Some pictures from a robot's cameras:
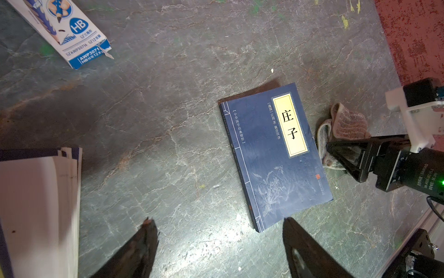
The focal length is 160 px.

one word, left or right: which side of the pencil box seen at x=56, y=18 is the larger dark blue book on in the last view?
Right.
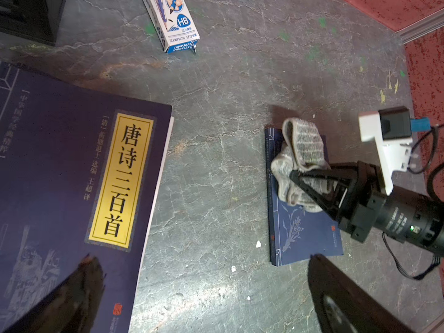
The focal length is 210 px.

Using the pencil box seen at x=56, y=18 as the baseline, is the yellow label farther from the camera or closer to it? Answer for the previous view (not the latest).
Farther.
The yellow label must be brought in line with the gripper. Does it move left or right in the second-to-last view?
Left.
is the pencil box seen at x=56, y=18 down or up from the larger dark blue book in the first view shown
Up.
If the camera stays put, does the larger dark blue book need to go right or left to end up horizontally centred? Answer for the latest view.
Right.
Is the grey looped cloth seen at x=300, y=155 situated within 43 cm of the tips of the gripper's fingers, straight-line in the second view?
Yes.
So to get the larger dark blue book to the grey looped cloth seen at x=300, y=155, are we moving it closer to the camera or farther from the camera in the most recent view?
Farther.
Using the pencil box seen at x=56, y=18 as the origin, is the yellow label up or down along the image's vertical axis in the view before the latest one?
Down.
